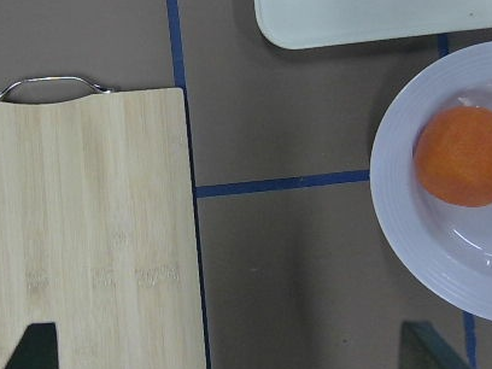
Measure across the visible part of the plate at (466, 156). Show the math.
Actual size ≈ 22.9 cm
Edges: (466, 48), (466, 310)
Size in pixels = 310 - 48 = 262 px
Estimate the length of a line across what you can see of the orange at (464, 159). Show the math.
Actual size ≈ 8.4 cm
Edges: (447, 202), (485, 109)
Size in pixels = √((485 - 447)² + (202 - 109)²) = 100 px
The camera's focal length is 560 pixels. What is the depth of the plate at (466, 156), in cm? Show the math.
Distance = focal length · actual size / size in pixels = 560 · 22.9 / 262 = 48.9 cm
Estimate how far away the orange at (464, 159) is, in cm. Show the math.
Distance = focal length · actual size / size in pixels = 560 · 8.4 / 100 = 47.0 cm
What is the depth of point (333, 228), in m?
0.507
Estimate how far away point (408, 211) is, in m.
0.490
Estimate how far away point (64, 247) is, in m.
0.489
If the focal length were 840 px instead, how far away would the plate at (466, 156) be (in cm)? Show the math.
Distance = focal length · actual size / size in pixels = 840 · 22.9 / 262 = 73.4 cm
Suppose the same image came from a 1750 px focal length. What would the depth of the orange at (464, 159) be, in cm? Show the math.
Distance = focal length · actual size / size in pixels = 1750 · 8.4 / 100 = 147.0 cm
